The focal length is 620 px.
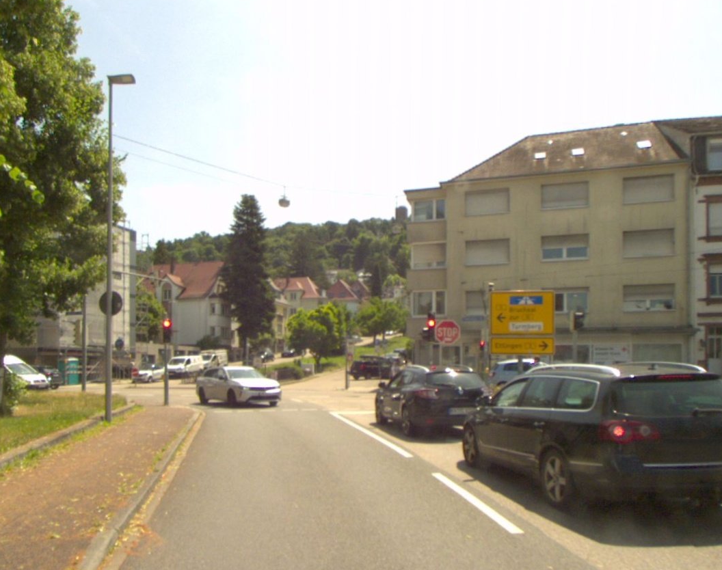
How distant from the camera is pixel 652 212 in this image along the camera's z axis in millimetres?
36354

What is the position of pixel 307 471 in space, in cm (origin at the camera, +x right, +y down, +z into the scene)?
(-85, 286, 914)

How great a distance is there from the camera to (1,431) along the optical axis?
1129 cm

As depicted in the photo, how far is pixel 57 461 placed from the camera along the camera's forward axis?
9.16 meters

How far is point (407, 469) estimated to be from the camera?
371 inches

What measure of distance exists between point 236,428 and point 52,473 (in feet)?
23.3

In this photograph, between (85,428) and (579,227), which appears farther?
(579,227)

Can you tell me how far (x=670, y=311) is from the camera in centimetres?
3542

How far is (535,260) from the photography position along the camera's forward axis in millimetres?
37408

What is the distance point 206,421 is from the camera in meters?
17.0

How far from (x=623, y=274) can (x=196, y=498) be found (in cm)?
3322

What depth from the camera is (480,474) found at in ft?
29.1

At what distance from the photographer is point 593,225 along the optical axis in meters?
37.0

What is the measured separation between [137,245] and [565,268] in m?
39.7

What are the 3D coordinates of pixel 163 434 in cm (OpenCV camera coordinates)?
(-449, 334, 1323)

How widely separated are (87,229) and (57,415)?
9.81 m

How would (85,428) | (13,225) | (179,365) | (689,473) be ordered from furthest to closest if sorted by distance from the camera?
1. (179,365)
2. (13,225)
3. (85,428)
4. (689,473)

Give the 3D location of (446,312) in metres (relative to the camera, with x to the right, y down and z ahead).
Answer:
(4.91, 1.88, 38.87)

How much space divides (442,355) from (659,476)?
31.9 metres

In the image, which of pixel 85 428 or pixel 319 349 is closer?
pixel 85 428

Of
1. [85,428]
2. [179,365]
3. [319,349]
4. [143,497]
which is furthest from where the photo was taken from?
[319,349]

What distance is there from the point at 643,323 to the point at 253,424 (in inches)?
1042

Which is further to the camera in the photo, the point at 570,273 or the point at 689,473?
the point at 570,273
